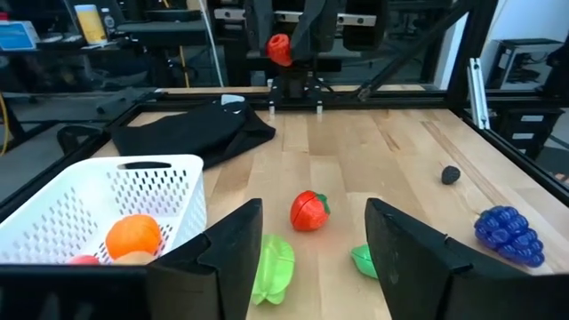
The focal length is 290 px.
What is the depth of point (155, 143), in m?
0.495
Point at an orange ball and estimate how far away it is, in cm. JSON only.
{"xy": [133, 236], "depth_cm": 28.6}
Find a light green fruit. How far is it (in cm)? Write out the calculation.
Pixel: (276, 269)
Endpoints: (269, 300), (281, 237)
Span in the image = sqrt((281 - 269)**2 + (300 - 237)**2) = 64 px
Real span ~ 6.1 cm
Distance = focal length * real span / span in the image = 290 * 6.1 / 64 = 27.6 cm
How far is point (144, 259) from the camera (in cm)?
26.2
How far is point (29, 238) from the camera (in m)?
0.252
